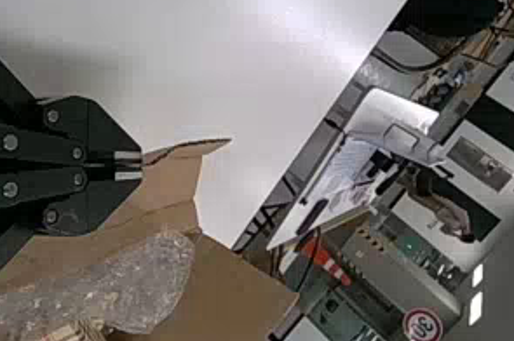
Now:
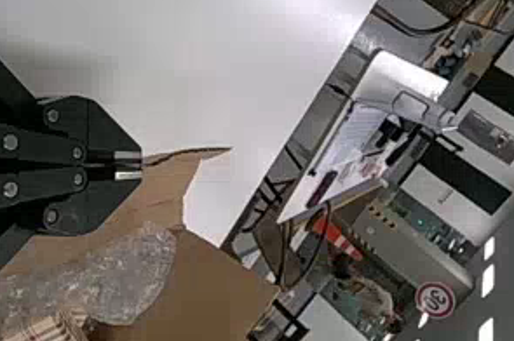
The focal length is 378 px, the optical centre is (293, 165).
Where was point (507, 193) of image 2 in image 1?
[496, 221]
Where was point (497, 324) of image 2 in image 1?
out of view
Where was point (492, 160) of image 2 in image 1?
[481, 187]
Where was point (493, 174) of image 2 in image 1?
[482, 201]
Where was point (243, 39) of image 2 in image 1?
[243, 92]
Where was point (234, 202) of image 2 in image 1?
[227, 236]
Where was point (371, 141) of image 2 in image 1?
[363, 171]
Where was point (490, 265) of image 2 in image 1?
[478, 292]
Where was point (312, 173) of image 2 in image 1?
[304, 201]
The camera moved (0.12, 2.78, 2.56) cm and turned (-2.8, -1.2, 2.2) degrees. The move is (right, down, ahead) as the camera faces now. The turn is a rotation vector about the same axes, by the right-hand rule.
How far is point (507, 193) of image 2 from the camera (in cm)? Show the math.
Same point in image 1: (496, 221)
Lens distortion: small
Without the rotation = (496, 221) rotated by (2.8, 1.2, -2.2) degrees = (507, 195)
Disparity in y = 195 - 193 = 2 px, too small to triangulate
Depth: about 868.8 cm
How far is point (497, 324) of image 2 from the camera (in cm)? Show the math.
Same point in image 1: out of view, so can't triangulate
Depth: about 494.5 cm
